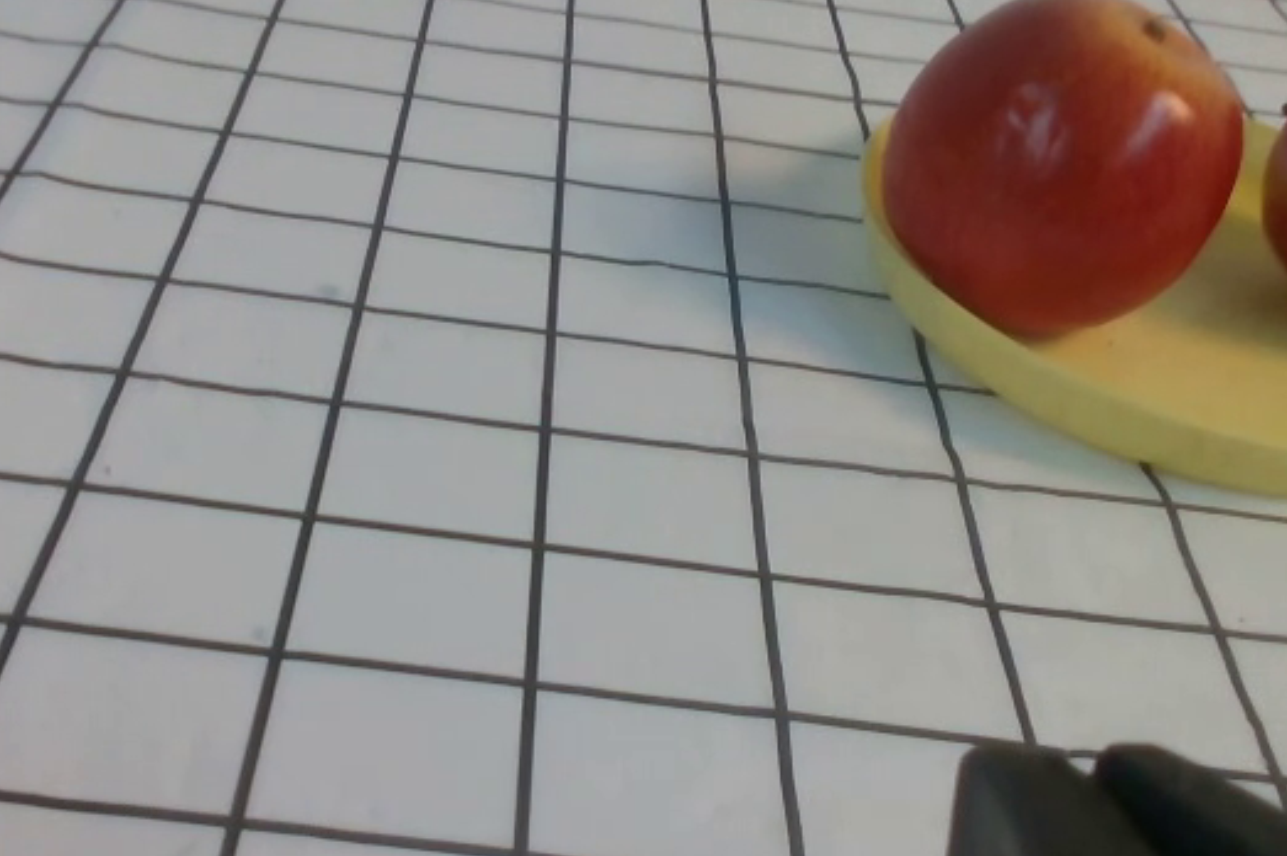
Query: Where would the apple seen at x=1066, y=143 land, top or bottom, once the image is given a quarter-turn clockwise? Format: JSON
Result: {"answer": "bottom"}
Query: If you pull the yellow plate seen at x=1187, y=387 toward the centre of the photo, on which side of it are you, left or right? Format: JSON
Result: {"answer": "left"}
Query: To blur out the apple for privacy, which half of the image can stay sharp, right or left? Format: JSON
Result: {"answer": "left"}
